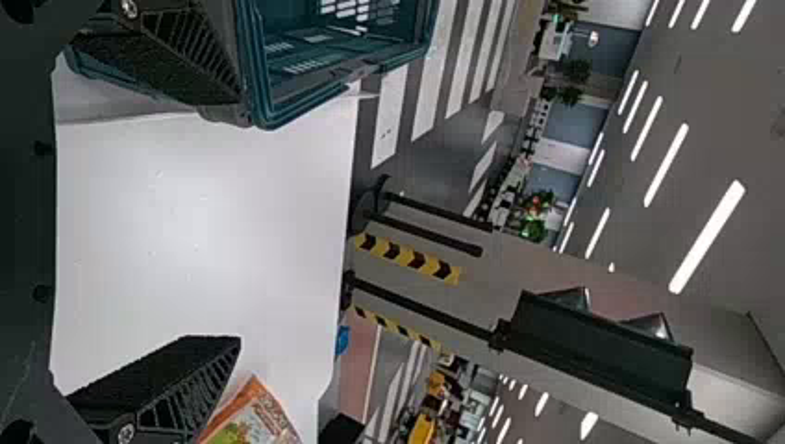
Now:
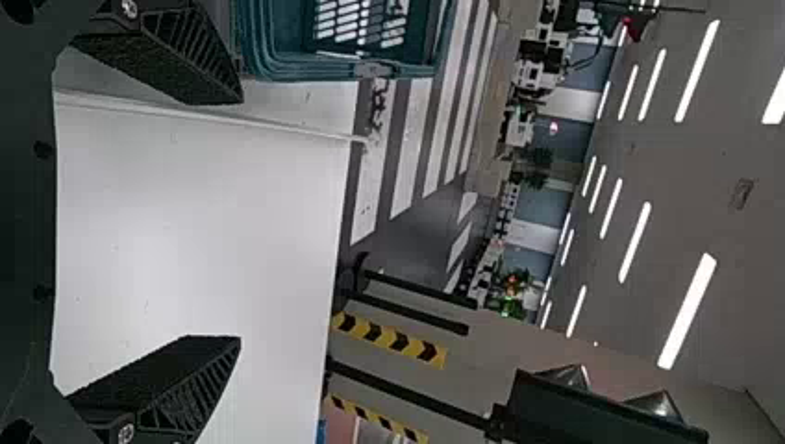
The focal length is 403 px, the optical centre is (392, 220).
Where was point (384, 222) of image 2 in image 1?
[405, 145]
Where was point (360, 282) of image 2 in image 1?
[380, 203]
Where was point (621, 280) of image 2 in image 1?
[645, 205]
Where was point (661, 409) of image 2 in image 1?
[657, 329]
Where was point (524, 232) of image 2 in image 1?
[553, 151]
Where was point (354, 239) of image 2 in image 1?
[375, 162]
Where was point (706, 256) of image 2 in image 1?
[735, 183]
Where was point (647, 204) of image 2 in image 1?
[684, 126]
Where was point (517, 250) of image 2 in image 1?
[543, 170]
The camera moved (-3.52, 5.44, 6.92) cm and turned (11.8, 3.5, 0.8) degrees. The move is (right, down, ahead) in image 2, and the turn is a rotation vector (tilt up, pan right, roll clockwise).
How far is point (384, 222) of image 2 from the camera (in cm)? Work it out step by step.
In image 1: (405, 145)
Lens distortion: small
With the camera's turn undone = (405, 145) rotated by (-11.8, -3.5, -0.8) degrees = (380, 229)
Shift in y = 229 − 222 = 7 px, too small to triangulate
Estimated depth ≈ 326.7 cm
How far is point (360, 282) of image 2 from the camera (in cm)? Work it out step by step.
In image 1: (380, 203)
Lens distortion: small
With the camera's turn undone = (380, 203) rotated by (-11.8, -3.5, -0.8) degrees = (355, 287)
Shift in x = 355 − 360 = -5 px, too small to triangulate
Estimated depth ≈ 299.4 cm
